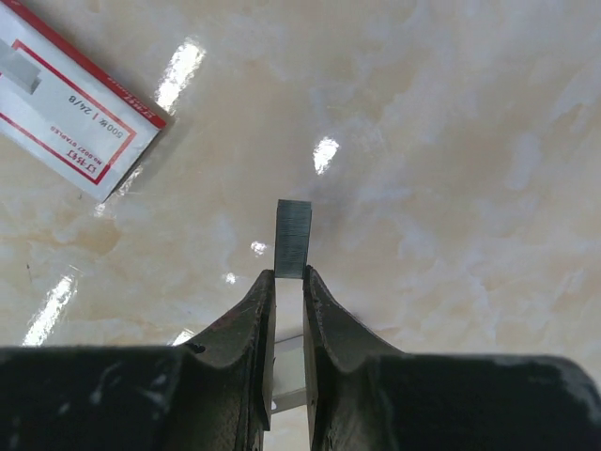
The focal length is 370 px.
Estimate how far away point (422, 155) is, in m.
0.155
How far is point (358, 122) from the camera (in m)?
0.147
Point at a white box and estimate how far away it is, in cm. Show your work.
Pixel: (66, 112)
Endpoints: (18, 142), (86, 58)
Apparent size = √((86 − 18)² + (142 − 58)²) = 108 px
True size ≈ 3.9 cm
Distance = focal length × true size ÷ apparent size = 370 × 3.9 ÷ 108 = 13.4 cm
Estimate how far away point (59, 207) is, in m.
0.151
